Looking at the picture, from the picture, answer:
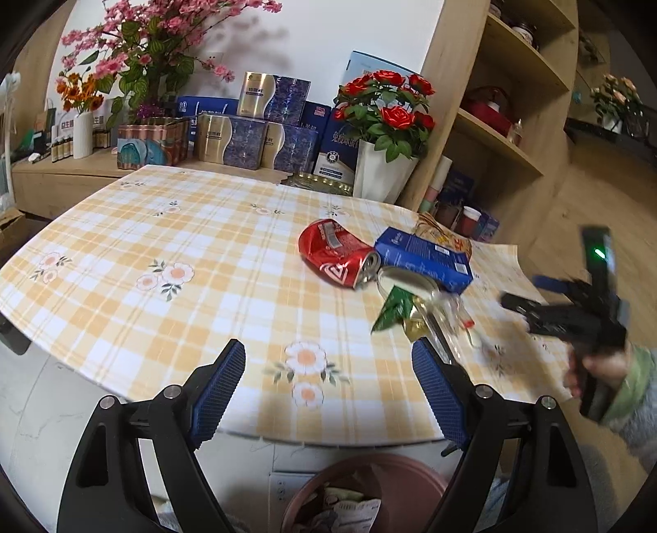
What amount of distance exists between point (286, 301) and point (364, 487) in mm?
410

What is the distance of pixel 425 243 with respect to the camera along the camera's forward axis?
1.338 ft

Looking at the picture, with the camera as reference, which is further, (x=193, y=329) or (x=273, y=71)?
(x=273, y=71)

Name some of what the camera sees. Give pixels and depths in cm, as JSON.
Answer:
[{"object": "green wrapper", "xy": [391, 309], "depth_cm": 26.4}, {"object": "checked tablecloth", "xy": [164, 245], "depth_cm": 28.5}, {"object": "crushed red can", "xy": [335, 256], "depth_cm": 32.3}, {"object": "pinkish bin", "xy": [369, 483], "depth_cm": 33.8}, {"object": "blue box", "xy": [423, 258], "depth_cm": 33.9}]

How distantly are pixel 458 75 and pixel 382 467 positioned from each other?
0.89 meters

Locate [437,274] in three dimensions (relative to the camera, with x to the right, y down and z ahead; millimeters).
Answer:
(150, 3, 319)

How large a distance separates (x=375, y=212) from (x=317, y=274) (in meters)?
0.35

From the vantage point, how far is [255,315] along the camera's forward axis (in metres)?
0.25

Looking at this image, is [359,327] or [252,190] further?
[252,190]

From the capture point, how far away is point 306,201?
1.771 ft

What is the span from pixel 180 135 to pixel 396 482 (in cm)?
101.3

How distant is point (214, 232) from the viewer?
0.34 meters

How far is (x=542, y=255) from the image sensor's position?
667 millimetres

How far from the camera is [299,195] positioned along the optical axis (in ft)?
1.83

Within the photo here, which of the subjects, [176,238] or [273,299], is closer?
[273,299]

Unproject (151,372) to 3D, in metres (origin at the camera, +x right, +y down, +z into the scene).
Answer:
(-0.142, 0.081, 0.157)

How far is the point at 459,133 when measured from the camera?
2.621ft

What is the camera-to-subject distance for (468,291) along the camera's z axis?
0.42 m
